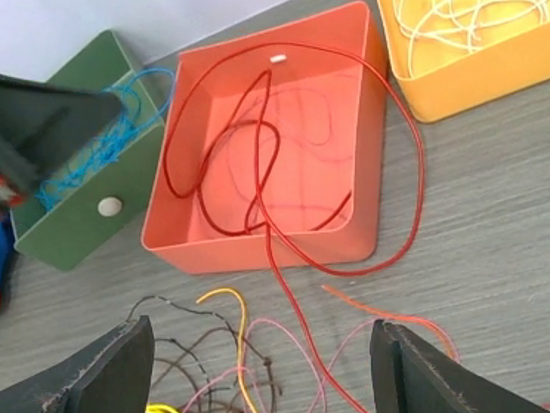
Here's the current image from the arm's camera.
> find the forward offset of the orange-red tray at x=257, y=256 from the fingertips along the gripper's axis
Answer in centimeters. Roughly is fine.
Approx. 22cm.
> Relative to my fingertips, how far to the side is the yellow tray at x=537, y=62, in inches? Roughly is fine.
About 7in to the right, I think.
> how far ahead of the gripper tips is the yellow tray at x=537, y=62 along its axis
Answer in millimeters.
293mm or so.
